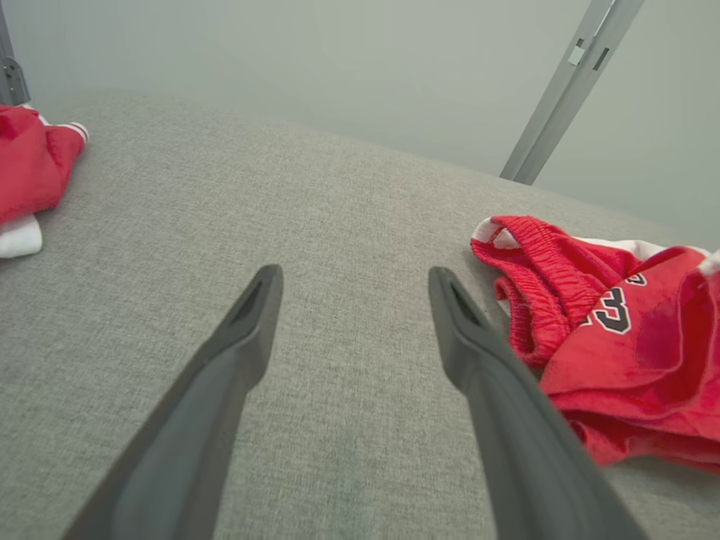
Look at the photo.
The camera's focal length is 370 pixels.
> Under 40 cm from the camera, point x=623, y=310?
a) No
b) Yes
b) Yes
> Length of the straight line joining point x=294, y=472 and point x=184, y=136?
a) 60.7 cm
b) 27.7 cm
b) 27.7 cm
> Out of point x=294, y=472 and point x=184, y=136, which is closer in?
a) point x=294, y=472
b) point x=184, y=136
a) point x=294, y=472
> Work out how far point x=623, y=310 is from point x=91, y=127.
a) 38.9 cm
b) 24.3 cm
c) 62.2 cm
a) 38.9 cm
> Find the depth of point x=91, y=127.
a) 41.1 cm
b) 60.0 cm
c) 28.1 cm
c) 28.1 cm
> distance camera point x=541, y=72
a) 30.4 cm
b) 60.6 cm
b) 60.6 cm
> I want to know how far point x=618, y=150 is from point x=541, y=72.
a) 12.4 cm
b) 39.4 cm
c) 70.1 cm
d) 22.1 cm
d) 22.1 cm
> So how far away from us is point x=112, y=279 in this picture?
a) 17.7 cm
b) 3.4 cm
c) 5.9 cm
d) 10.2 cm
a) 17.7 cm
